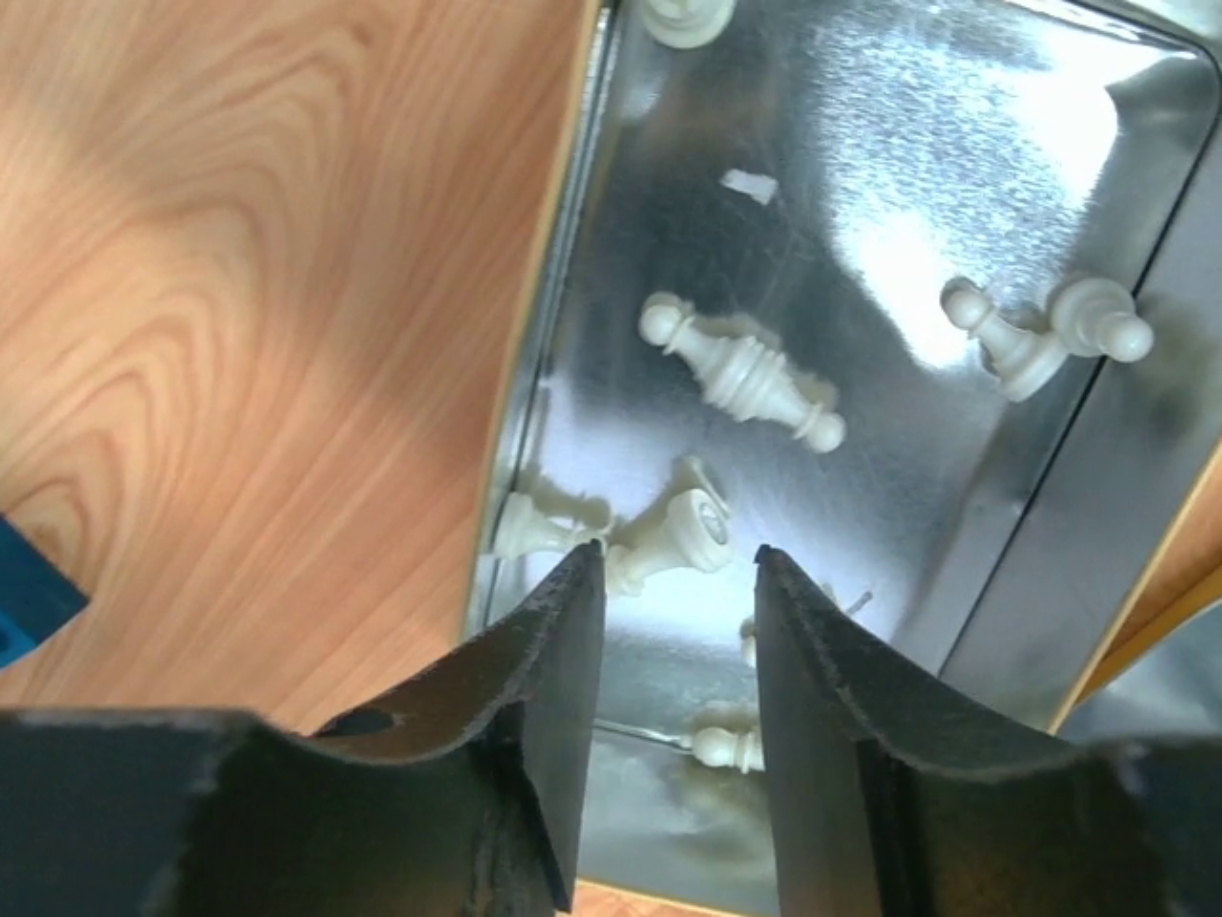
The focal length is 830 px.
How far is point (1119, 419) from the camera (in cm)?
16.5
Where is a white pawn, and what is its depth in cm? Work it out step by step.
Position in the image: (741, 371)
Edge pixels: (641, 319), (845, 434)
Apparent size = sqrt((845 - 641)**2 + (434 - 319)**2) = 234 px
Physical size ~ 5.2 cm
Depth = focal length * physical size / apparent size = 830 * 5.2 / 234 = 18.4 cm
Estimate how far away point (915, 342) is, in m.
0.176
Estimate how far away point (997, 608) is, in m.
0.198
